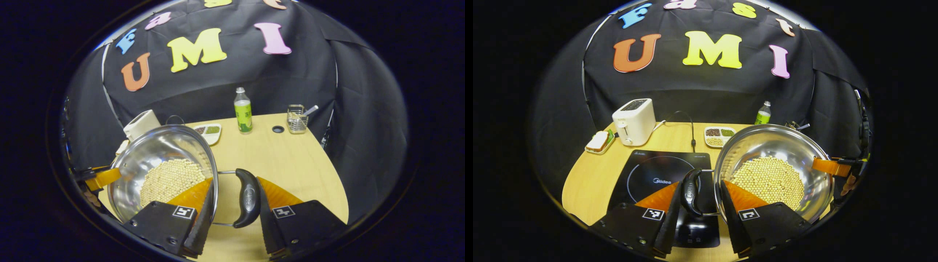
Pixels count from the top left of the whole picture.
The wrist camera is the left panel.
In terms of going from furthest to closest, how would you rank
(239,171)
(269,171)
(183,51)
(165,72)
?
1. (165,72)
2. (183,51)
3. (269,171)
4. (239,171)

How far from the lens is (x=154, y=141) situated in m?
0.214

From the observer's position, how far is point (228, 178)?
327 mm

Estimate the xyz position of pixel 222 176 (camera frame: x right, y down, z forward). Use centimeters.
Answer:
(-3.3, 14.7, 33.6)

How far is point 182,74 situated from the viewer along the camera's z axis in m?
0.589

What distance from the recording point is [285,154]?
36.6 cm

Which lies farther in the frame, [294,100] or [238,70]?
[294,100]

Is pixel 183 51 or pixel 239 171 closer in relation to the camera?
pixel 239 171

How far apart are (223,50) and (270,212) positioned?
757mm

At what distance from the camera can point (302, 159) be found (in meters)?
0.329

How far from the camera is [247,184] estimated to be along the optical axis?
11.4 cm

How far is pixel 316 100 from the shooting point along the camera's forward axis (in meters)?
0.631

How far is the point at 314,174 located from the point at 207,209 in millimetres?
338

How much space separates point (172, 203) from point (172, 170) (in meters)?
0.149

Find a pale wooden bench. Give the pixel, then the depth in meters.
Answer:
[290,160], 0.339 meters

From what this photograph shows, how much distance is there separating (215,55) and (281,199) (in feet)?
2.453

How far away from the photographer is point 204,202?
85mm

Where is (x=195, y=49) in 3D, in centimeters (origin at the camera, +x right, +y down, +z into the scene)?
(-23.1, -58.0, 48.9)
